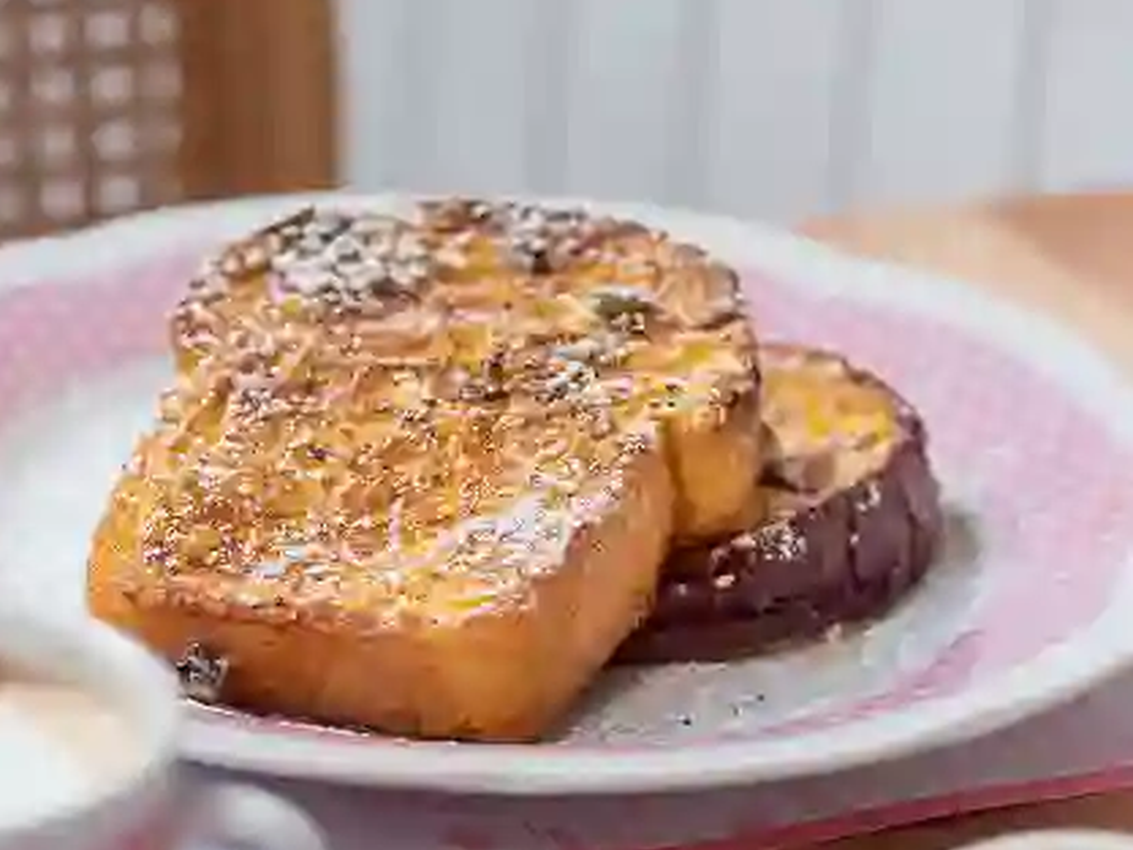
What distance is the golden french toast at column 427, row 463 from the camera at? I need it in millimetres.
838
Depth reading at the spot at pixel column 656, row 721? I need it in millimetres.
802
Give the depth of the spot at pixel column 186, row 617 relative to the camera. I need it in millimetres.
785
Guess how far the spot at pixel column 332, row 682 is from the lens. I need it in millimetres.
778
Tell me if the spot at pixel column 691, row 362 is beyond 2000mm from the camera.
no
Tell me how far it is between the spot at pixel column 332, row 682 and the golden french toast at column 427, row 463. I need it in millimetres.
75
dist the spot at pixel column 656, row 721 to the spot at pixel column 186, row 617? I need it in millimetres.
91
